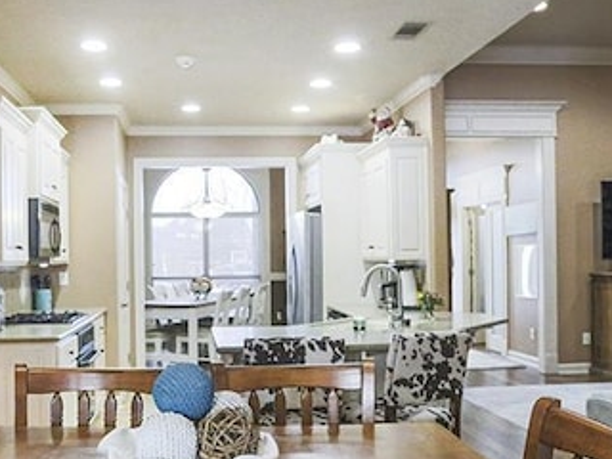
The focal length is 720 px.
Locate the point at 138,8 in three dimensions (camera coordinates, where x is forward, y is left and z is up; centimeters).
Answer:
(368, 88, 117)

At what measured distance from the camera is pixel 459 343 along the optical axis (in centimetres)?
333

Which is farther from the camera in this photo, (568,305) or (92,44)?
(568,305)

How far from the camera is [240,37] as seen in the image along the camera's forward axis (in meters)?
4.32

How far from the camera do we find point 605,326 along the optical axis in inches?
268

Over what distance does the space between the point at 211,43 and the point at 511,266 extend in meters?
4.97

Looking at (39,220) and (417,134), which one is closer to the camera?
(39,220)

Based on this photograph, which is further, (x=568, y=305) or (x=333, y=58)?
(x=568, y=305)

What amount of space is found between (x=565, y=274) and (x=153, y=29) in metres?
4.52

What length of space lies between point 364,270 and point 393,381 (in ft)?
12.1

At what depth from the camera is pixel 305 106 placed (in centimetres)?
658

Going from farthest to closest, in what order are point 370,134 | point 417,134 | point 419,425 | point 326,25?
1. point 370,134
2. point 417,134
3. point 326,25
4. point 419,425

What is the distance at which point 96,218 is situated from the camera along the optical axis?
614 cm

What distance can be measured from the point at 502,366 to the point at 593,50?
3.15 meters

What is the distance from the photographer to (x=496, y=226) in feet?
28.3

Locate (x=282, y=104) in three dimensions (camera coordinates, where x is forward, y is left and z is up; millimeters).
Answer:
(6450, 226, 1121)

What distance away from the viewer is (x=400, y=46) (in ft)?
15.6

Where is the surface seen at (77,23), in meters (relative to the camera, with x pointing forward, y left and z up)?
(3.88, 1.28, 1.16)

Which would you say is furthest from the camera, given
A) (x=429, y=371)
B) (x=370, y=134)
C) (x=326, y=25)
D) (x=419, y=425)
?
(x=370, y=134)

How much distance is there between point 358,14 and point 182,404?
323 centimetres

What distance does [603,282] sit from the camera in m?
6.77

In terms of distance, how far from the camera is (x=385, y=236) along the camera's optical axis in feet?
19.8

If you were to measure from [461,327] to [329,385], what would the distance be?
95.8 inches
